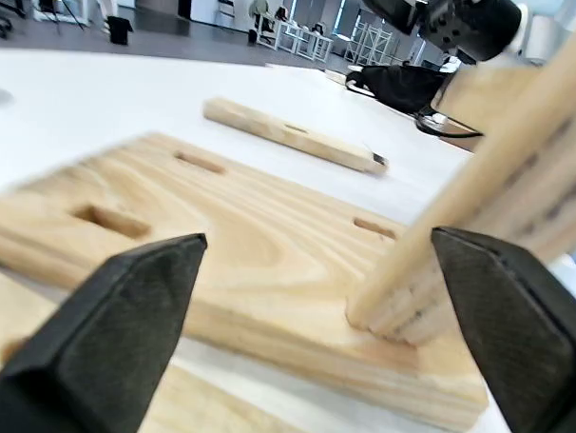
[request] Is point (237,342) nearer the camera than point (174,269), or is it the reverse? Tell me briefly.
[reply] Pretty sure it's point (174,269).
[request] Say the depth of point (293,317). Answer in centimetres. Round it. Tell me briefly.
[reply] Estimated at 13 cm.
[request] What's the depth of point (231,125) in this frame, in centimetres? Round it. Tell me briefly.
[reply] About 38 cm from the camera.
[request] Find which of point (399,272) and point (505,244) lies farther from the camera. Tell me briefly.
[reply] Point (399,272).
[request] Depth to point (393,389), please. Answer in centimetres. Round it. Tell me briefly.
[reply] Estimated at 12 cm.
